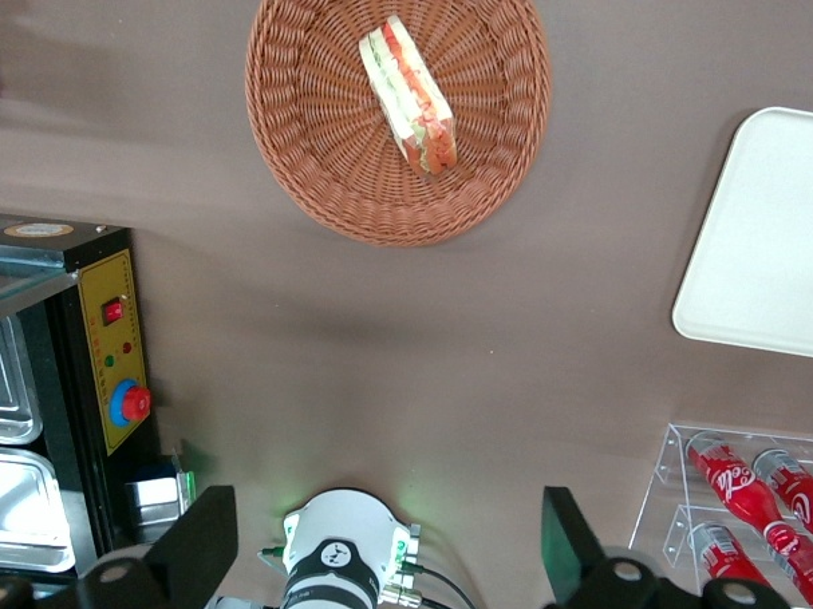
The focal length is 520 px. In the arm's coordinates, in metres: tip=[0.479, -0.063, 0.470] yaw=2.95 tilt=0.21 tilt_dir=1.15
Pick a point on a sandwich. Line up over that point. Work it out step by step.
Sandwich: pixel (409, 93)
Where the gripper would land: (436, 237)
Offset right in the image ≈ -0.022 m
Offset up in the image ≈ 0.137 m
Image right, in the arm's axes = (cos(yaw), sin(yaw)) = (cos(2.95), sin(2.95)) = (-0.982, 0.190)
Image up, in the arm's axes = (-sin(yaw), cos(yaw)) = (-0.190, -0.982)
Move = offset right × image right + offset up × image up = -0.022 × (-0.982, 0.190) + 0.137 × (-0.190, -0.982) = (-0.004, -0.139) m
New position = tip + move = (0.479, -0.063) + (-0.004, -0.139) = (0.475, -0.202) m
Length of the move = √((-0.004)² + (-0.139)²) = 0.139 m
Lined up before moving (within 0.02 m)? 0.139 ≥ 0.02, so no
